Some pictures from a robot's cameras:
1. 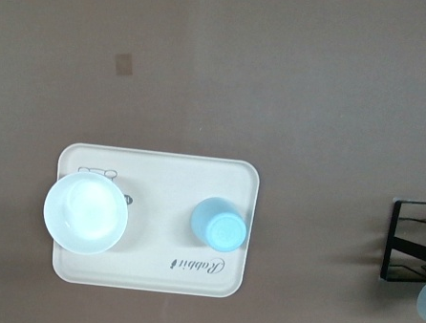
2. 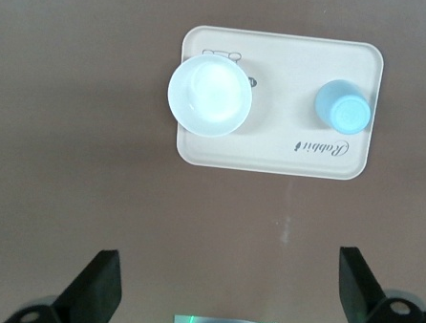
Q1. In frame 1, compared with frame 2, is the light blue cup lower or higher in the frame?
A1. Lower

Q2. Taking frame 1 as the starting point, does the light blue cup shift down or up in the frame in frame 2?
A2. Up

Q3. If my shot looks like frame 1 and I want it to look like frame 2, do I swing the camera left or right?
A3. Left

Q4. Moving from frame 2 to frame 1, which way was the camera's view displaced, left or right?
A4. Right

